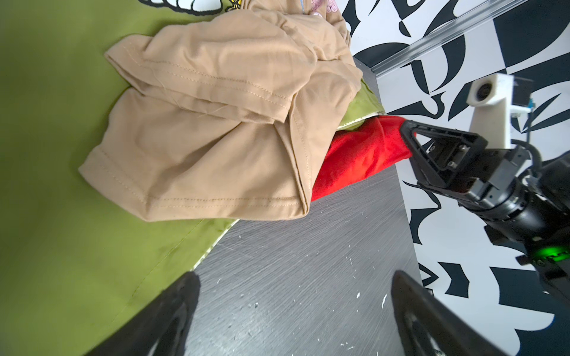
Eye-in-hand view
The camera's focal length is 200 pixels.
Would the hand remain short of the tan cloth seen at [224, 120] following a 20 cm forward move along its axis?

no

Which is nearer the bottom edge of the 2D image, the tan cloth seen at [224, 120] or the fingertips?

the fingertips

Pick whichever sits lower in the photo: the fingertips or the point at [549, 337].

the point at [549, 337]

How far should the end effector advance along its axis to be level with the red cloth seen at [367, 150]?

roughly 6.2 in

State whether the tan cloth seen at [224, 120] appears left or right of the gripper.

left

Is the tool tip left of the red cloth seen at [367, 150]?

yes

